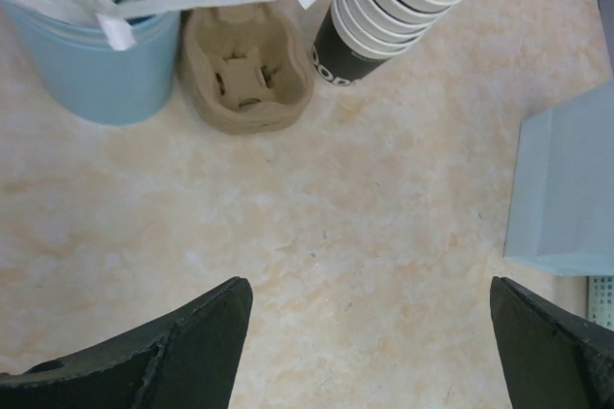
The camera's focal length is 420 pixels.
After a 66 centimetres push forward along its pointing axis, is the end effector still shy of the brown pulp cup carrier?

nope

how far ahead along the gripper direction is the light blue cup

Estimated 19.8 centimetres.

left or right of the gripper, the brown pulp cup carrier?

Going by the photo, left.

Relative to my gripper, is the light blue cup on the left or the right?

For the light blue cup, it's left.

